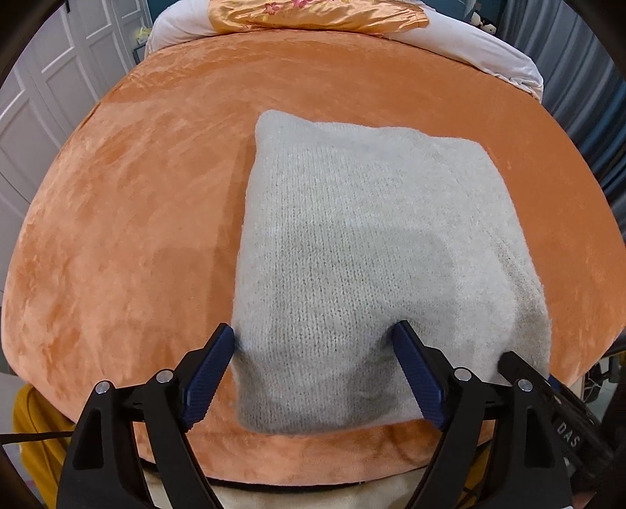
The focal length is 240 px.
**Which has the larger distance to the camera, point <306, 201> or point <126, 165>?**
point <126, 165>

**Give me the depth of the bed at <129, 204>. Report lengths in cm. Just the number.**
22.3

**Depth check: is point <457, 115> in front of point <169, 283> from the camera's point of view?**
No

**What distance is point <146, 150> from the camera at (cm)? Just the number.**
26.0

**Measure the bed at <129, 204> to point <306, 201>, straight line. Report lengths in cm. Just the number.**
23.6

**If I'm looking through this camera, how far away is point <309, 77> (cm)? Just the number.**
33.6

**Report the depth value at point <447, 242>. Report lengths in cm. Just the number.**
14.2

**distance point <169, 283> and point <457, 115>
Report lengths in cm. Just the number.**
49.4

